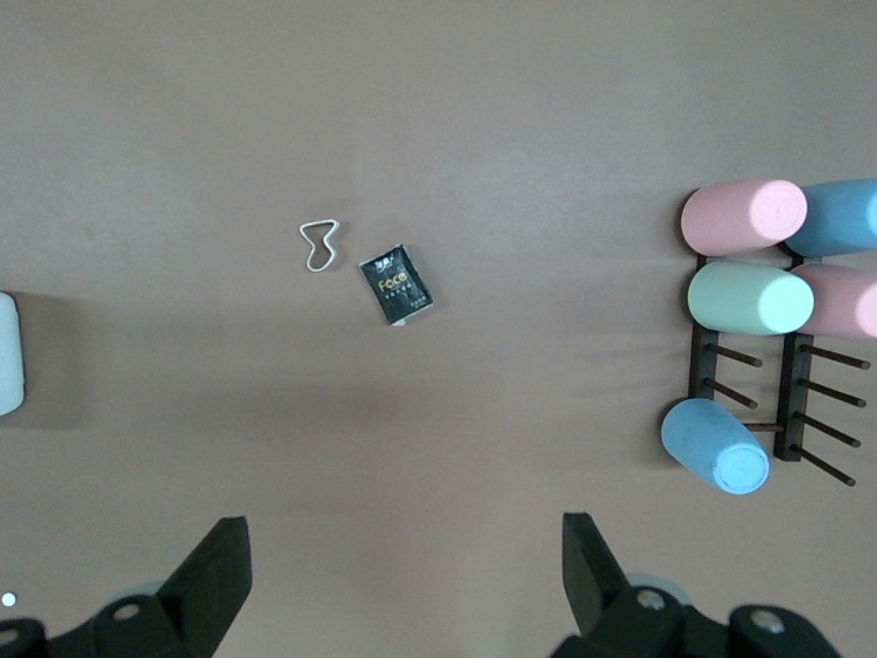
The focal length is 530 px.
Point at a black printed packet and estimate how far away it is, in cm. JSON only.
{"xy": [391, 274], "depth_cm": 56.7}
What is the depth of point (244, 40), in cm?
56.0
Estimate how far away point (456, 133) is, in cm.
57.1
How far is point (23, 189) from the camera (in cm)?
58.7
